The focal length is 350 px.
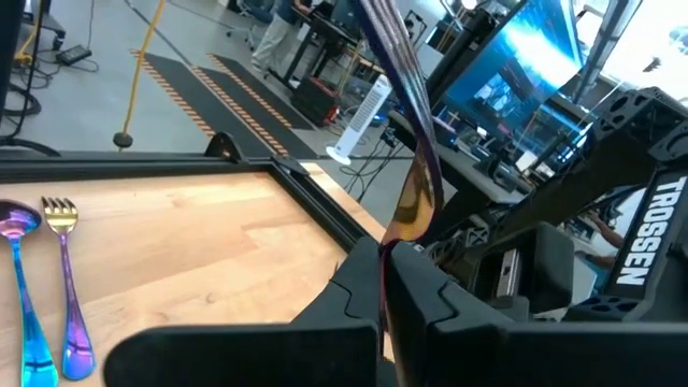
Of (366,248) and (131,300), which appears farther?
(131,300)

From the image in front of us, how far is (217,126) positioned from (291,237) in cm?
236.3

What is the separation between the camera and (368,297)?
2.72 inches

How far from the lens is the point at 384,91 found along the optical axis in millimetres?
3177

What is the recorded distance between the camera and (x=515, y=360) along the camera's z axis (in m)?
0.04

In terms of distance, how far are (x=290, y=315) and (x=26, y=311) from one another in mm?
236

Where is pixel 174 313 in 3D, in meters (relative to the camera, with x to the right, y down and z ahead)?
(-0.164, 0.111, 0.330)

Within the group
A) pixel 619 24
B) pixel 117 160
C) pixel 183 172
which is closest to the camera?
pixel 117 160

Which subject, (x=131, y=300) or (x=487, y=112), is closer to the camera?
(x=131, y=300)

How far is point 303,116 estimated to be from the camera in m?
4.08

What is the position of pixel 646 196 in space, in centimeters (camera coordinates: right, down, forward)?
(22.9, -0.1, 26.4)

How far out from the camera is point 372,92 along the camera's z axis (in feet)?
10.59

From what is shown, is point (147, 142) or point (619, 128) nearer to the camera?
point (619, 128)

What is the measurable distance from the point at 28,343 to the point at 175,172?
0.29 meters

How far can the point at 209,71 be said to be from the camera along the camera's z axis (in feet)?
11.53

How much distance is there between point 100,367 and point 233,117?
2898 millimetres

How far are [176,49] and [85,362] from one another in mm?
3934

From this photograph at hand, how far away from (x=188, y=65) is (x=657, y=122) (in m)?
3.77

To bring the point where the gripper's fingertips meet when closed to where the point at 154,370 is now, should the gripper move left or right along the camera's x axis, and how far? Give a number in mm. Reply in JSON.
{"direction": "left", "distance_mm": 30}

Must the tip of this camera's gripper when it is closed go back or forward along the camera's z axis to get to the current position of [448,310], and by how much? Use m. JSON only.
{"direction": "back", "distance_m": 0.045}

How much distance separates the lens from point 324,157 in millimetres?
3343

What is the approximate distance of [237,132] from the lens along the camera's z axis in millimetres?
2730

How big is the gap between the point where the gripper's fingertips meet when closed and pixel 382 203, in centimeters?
291.0

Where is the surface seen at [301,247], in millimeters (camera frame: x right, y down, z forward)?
(-69, 77, 528)

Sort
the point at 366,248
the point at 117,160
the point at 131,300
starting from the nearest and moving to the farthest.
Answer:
the point at 366,248 → the point at 131,300 → the point at 117,160

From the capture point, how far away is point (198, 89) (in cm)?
300.4

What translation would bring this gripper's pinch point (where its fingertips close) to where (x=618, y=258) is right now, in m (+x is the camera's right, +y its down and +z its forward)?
(0.187, 0.026, 0.140)
